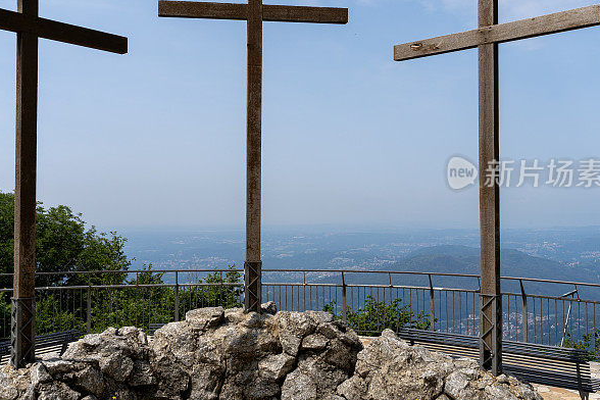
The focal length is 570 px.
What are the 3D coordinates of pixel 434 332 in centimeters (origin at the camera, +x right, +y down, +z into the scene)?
(195, 193, 856)

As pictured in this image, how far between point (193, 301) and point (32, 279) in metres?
9.27

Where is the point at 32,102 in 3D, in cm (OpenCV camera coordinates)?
(-303, -110, 623)

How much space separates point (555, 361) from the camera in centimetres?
745

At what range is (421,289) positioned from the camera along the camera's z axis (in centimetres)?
1118

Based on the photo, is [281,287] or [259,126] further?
[281,287]

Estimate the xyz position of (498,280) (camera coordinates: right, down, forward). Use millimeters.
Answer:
(2303, 927, 6836)

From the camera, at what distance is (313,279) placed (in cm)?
1235

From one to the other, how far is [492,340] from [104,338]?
15.1 ft

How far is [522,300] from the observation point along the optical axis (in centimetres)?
1057

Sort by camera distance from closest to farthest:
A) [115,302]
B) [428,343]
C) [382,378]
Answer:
[382,378] → [428,343] → [115,302]

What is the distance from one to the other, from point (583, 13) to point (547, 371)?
4221 millimetres

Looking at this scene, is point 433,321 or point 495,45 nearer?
point 495,45

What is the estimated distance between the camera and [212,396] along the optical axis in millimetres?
7134

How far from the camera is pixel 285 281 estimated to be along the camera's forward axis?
38.4 ft

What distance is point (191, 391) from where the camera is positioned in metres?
7.13

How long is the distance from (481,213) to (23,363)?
5458 mm

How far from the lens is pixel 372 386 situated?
22.9 feet

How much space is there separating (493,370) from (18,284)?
538 cm

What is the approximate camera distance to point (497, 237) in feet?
22.6

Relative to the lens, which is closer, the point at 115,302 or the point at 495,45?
the point at 495,45

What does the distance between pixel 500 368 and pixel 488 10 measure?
4186 mm

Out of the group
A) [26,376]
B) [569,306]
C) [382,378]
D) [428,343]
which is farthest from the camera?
[569,306]
